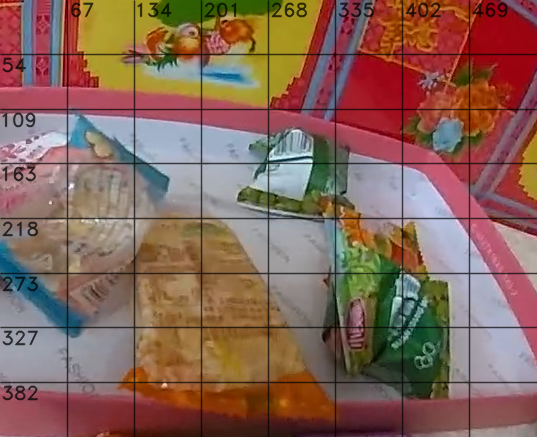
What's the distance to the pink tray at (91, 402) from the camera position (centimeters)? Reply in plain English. Measured from the camera, the pink tray at (91, 402) is 9.4 centimeters away.
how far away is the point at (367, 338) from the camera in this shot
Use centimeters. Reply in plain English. The estimated depth of the point at (367, 338) from the camera is 15.3 centimeters.
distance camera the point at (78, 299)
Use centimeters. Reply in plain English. The z-distance from the camera to the point at (78, 299) is 13.1 centimeters.
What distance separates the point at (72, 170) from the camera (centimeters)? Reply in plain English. The camera is separated from the point at (72, 170) by 12.3 centimeters.
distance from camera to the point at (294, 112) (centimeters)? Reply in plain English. The camera is separated from the point at (294, 112) by 26.2 centimeters.
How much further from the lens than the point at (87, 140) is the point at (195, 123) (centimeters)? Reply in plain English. Subtracting the depth of the point at (87, 140) from that of the point at (195, 123) gives 12.5 centimeters.
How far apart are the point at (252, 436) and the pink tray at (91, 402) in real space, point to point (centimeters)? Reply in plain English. From the point at (252, 436) to the pink tray at (91, 402) it is 5.2 centimeters.
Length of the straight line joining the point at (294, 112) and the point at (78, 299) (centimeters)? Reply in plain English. The direct distance between the point at (294, 112) and the point at (78, 299) works out to 17.2 centimeters.
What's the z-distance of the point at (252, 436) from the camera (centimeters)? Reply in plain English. Looking through the camera, the point at (252, 436) is about 12.5 centimeters away.
